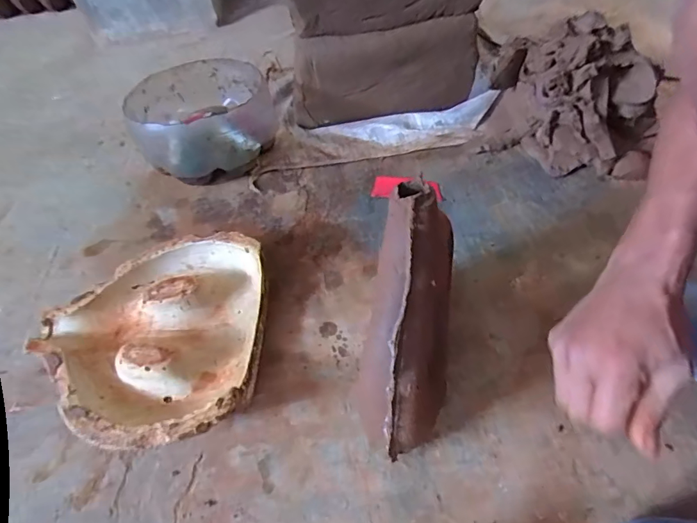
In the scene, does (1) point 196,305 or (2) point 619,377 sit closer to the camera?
(2) point 619,377

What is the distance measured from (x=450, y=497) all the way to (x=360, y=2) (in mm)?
682

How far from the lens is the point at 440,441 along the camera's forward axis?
46.0cm

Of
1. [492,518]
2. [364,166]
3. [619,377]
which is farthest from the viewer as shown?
[364,166]

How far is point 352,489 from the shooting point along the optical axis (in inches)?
17.31

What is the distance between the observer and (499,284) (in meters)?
0.587

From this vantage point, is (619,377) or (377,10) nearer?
(619,377)

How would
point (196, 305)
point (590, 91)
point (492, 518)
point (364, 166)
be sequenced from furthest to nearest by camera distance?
point (364, 166), point (590, 91), point (196, 305), point (492, 518)

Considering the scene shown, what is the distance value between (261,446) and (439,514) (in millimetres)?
193

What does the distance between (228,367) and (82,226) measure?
430 mm

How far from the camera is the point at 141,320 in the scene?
0.559 meters

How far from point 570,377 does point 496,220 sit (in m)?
0.353

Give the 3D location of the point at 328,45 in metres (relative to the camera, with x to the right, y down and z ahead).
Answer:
(-0.034, -0.366, 0.754)

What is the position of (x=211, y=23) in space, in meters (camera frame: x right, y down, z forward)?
(-0.378, -0.657, 1.231)

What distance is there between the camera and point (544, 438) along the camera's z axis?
0.454 meters

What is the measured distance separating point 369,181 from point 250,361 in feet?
1.216

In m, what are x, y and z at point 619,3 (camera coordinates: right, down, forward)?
(0.646, -0.616, 1.064)

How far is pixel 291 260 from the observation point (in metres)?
0.646

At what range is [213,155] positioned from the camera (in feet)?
2.386

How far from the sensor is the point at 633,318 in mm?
329

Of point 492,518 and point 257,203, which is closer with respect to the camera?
point 492,518

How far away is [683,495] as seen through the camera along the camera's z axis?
16.20 inches

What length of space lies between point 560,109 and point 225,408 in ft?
1.992
